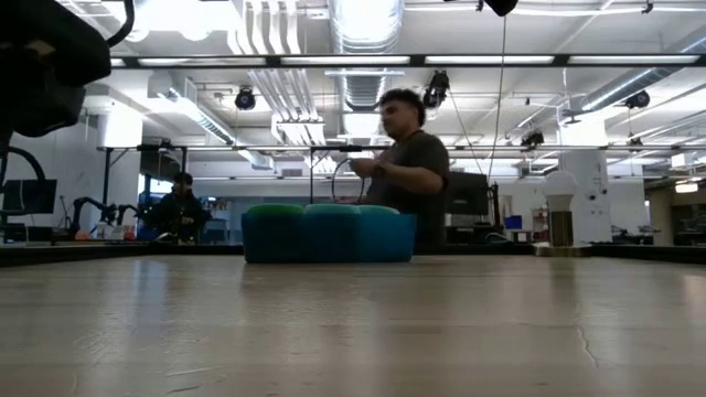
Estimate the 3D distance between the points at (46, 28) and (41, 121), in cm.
12.6
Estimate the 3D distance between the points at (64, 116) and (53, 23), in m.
0.111
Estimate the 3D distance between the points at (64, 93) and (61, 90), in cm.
0.2
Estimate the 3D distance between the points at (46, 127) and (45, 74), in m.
0.084
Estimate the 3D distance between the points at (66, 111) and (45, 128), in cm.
2.7
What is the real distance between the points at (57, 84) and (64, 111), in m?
0.019
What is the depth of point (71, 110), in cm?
25.6
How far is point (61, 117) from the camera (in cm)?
26.2
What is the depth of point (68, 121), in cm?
26.5
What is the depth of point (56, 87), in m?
0.250
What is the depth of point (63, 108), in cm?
25.6
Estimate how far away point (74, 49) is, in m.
0.186
